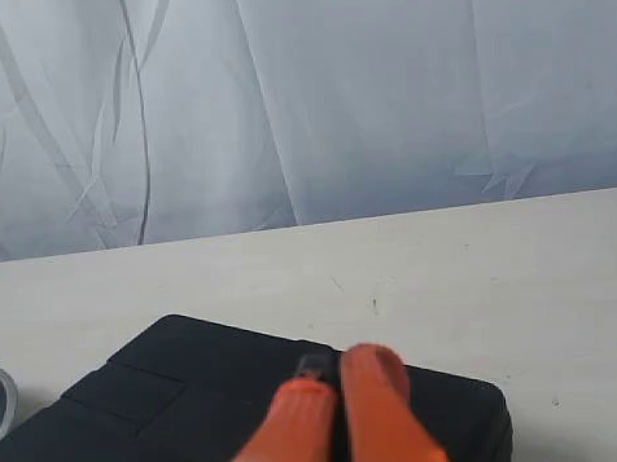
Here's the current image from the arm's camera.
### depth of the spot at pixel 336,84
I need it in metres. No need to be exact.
0.73

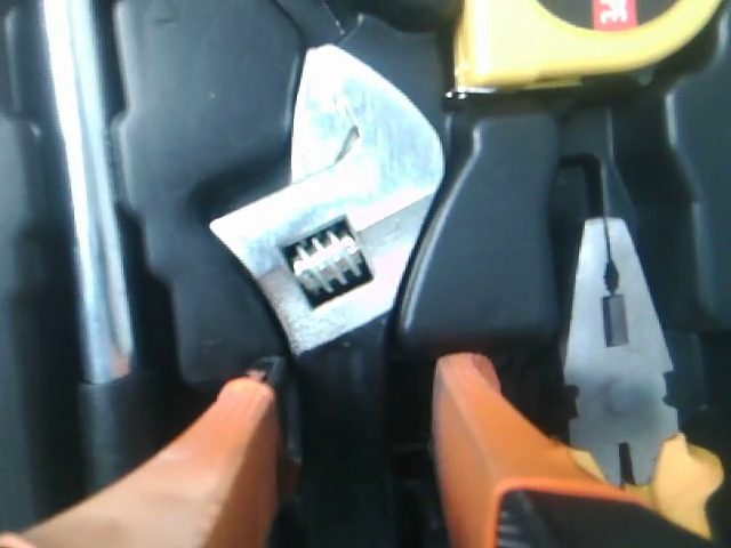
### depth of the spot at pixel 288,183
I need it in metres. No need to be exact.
0.11

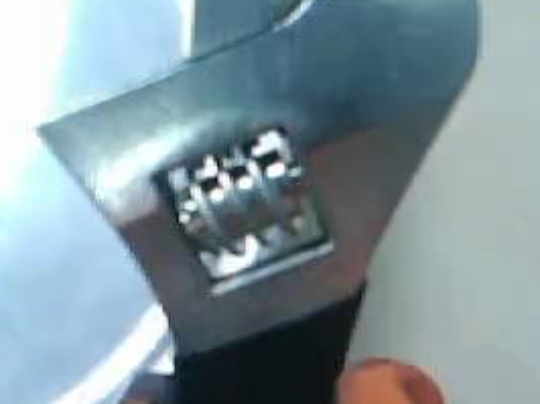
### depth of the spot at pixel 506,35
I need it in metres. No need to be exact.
0.30

